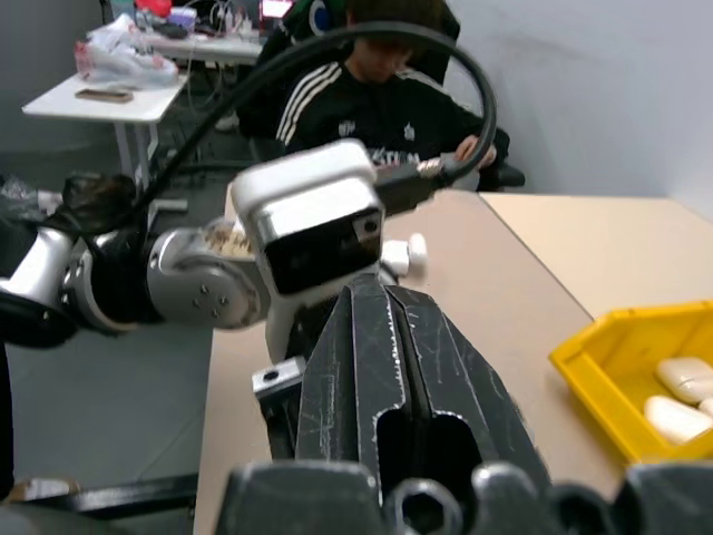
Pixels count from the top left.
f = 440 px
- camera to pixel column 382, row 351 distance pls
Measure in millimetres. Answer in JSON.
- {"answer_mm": 66}
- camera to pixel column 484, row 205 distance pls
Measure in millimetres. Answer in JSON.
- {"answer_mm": 697}
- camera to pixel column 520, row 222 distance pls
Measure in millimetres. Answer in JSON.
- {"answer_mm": 658}
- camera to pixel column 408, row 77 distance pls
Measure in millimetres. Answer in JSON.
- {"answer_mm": 1102}
